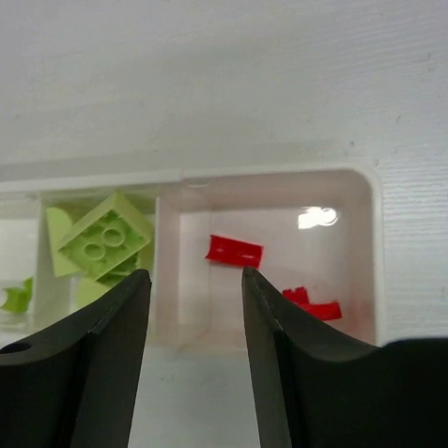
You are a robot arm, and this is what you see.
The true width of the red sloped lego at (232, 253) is 16 mm.
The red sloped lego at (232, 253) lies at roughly 234 mm from the camera.
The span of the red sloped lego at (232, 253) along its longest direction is 32 mm.
